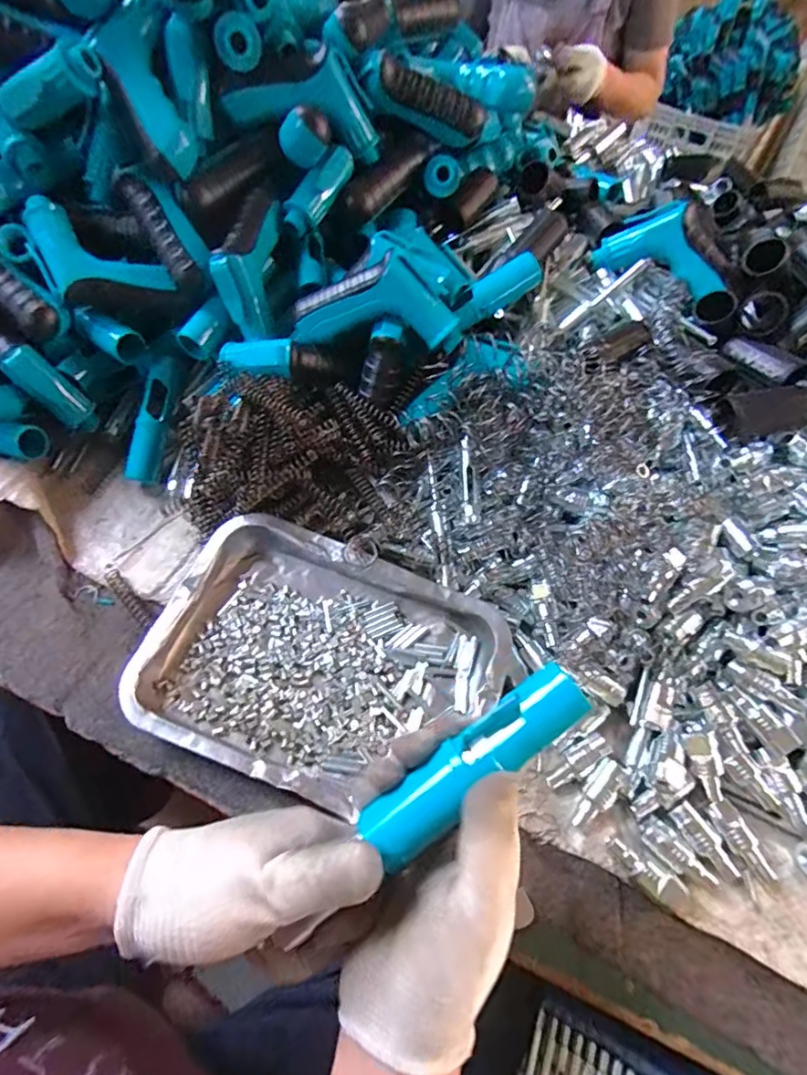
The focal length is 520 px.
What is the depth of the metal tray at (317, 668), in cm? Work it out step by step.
Opposite edges: (189, 567), (497, 700)
Physical size: about 25.7 cm
Size in pixels = sqrt((497 - 189)^2 + (700 - 567)^2) = 335 px
Distance = focal length * physical size / size in pixels = 520 * 25.7 / 335 = 39.9 cm
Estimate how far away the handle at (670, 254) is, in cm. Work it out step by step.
Opposite edges: (657, 208), (714, 324)
Physical size: about 11.8 cm
Size in pixels = sqrt((714 - 657)^2 + (324 - 208)^2) = 129 px
Distance = focal length * physical size / size in pixels = 520 * 11.8 / 129 = 47.6 cm
